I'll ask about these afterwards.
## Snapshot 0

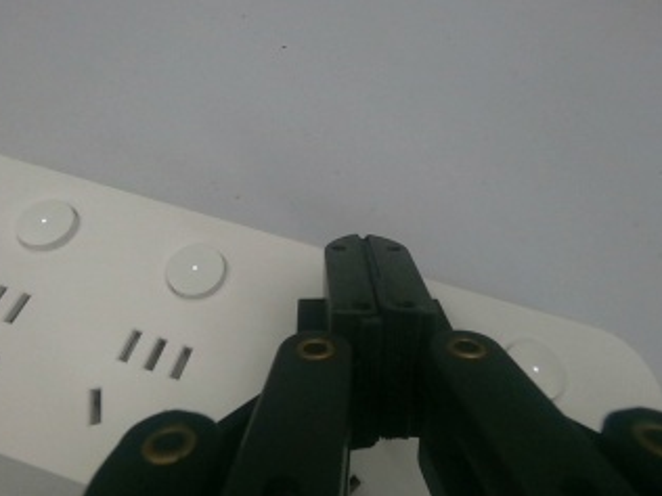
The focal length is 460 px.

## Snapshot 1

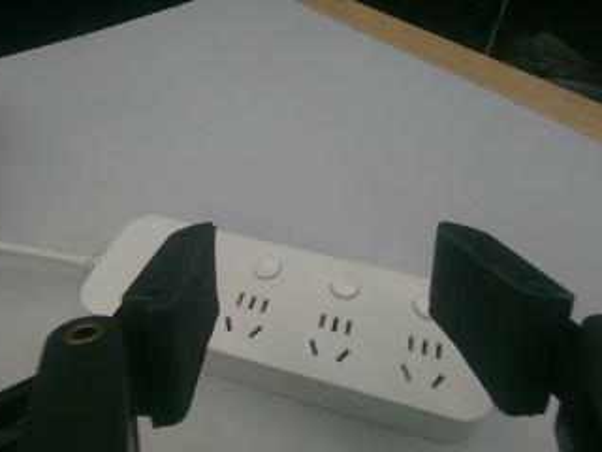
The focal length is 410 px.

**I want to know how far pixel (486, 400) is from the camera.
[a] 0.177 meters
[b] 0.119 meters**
a

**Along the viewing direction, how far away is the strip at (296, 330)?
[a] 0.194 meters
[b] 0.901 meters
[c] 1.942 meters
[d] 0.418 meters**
a

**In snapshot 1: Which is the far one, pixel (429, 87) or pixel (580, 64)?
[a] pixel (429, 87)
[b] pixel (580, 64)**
b

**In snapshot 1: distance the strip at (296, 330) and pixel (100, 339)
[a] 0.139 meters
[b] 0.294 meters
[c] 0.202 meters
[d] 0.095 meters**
a

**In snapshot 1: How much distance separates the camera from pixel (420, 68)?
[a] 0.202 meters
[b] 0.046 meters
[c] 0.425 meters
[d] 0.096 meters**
c

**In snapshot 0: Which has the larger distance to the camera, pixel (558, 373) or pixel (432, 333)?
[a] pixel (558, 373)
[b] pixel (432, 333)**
a

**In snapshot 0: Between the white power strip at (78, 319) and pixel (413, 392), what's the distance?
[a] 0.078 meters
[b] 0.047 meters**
a

